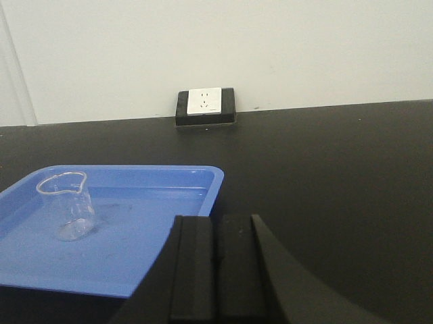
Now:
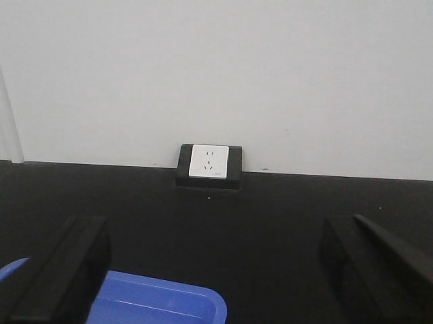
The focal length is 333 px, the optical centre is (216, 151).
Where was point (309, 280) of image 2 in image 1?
[295, 163]
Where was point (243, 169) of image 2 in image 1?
[237, 109]
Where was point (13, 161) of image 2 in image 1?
[28, 125]
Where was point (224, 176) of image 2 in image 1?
[219, 111]
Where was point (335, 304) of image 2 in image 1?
[317, 173]
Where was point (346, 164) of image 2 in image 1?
[329, 94]
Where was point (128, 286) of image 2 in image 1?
[139, 172]
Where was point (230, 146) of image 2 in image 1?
[222, 88]
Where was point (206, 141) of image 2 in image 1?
[201, 86]
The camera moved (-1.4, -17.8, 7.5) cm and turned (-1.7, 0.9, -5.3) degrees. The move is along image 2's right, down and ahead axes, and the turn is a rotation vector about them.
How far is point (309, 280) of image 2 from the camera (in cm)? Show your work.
In image 1: (295, 163)
Lens distortion: small
With the camera's turn undone = (295, 163) rotated by (1.7, -0.9, 5.3) degrees = (288, 160)
Shift in y = 160 - 280 = -120 px
Pixels from centre = 160 - 151 = 9 px
Depth = (focal length × move down - pixels from centre × move ahead) / shift = (333 × (-17.8) - 9 × 7.5) / (-120) = (-5927.4 - 67.5) / (-120) = -5994.9 / (-120) = 50.0 cm
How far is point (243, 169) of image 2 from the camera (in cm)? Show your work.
In image 1: (237, 109)
Lens distortion: small
With the camera's turn undone = (237, 109) rotated by (1.7, -0.9, 5.3) degrees = (236, 101)
Shift in y = 101 - 169 = -68 px
Pixels from centre = 101 - 151 = -50 px
Depth = (focal length × move down - pixels from centre × move ahead) / shift = (333 × (-17.8) - (-50) × 7.5) / (-68) = (-5927.4 - (-375)) / (-68) = -5552.4 / (-68) = 81.7 cm
